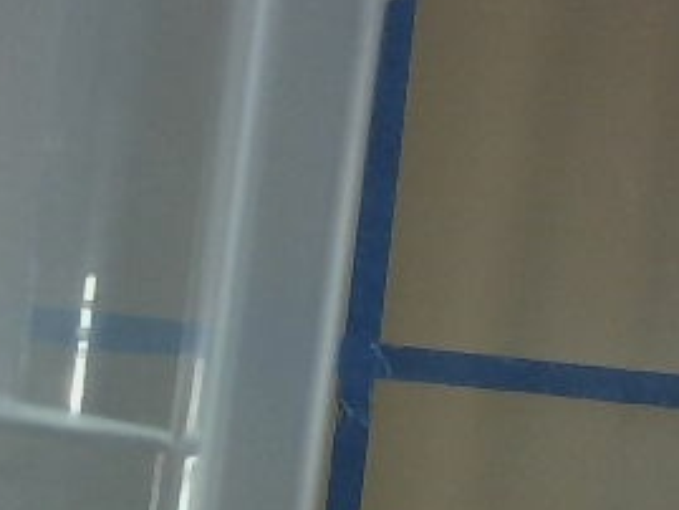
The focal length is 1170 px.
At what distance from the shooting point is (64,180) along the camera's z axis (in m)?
0.326

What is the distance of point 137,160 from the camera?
12.88 inches

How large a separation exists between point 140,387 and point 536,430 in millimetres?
114

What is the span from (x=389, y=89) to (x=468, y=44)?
0.025 meters

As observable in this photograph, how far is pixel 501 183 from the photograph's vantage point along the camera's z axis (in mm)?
336

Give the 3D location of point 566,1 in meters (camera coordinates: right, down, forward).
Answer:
(0.064, -0.071, 0.338)

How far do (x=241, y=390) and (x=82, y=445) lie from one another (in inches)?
1.84

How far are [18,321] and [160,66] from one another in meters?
0.080

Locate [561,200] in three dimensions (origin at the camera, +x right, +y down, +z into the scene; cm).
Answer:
(6.4, -1.5, 33.8)

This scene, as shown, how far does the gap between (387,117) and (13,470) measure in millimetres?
143

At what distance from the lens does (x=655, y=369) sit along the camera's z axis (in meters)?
0.341

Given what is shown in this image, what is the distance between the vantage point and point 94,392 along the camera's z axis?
0.326 metres

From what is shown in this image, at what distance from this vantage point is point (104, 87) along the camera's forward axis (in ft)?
1.071

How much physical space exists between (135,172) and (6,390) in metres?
0.070

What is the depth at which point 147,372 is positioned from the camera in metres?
0.328

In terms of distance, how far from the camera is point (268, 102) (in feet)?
1.084

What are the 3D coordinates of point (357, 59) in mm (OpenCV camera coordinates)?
(5, -54, 332)

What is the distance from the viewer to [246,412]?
12.99 inches
